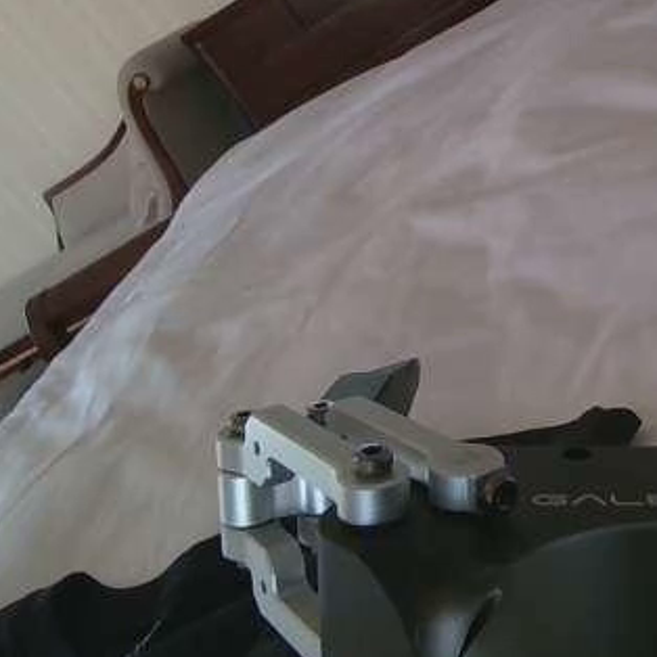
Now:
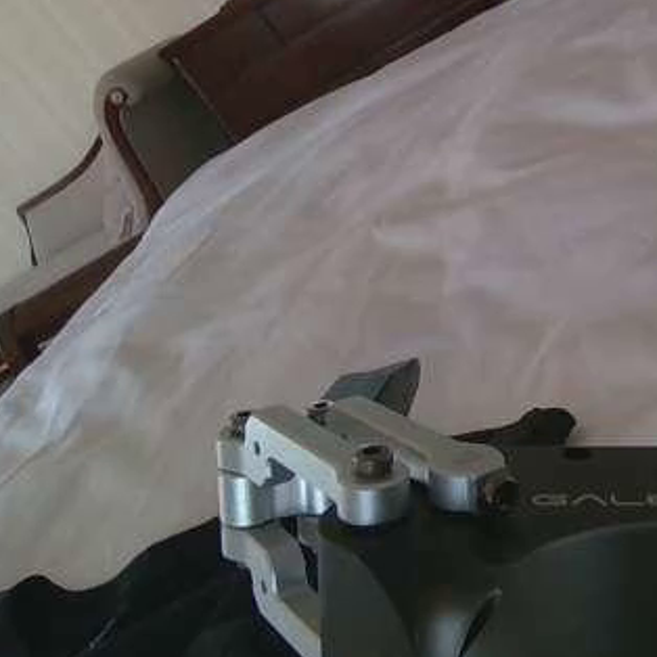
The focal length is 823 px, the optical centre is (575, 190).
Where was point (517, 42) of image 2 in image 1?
[550, 24]
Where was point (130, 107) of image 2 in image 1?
[153, 92]
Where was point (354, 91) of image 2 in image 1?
[381, 74]
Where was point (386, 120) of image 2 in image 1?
[416, 104]
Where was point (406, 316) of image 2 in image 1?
[451, 307]
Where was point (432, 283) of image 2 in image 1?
[475, 272]
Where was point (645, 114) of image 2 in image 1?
out of view
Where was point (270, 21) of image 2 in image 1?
[292, 5]
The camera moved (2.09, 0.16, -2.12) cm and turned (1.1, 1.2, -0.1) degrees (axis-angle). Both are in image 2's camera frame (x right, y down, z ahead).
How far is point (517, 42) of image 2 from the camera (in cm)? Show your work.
Match in image 1: (550, 24)
Lens distortion: small
Without the rotation = (550, 24) rotated by (-1.1, -1.2, 0.1) degrees = (533, 40)
Disparity in x = 533 - 517 = 16 px
Pixels from centre = 533 - 575 = -42 px
Depth = (focal length * move right - pixels from centre * move ahead) / disparity = (823 * 2.09 - (-42) * (-2.12)) / 16 = (1720.07 - 89.04) / 16 = 1631.03 / 16 = 101.9 cm
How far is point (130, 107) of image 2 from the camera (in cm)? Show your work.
Match in image 1: (153, 92)
Lens distortion: small
Without the rotation = (153, 92) rotated by (-1.1, -1.2, 0.1) degrees = (132, 106)
Disparity in x = 132 - 130 = 2 px, too small to triangulate
Depth: about 277.6 cm
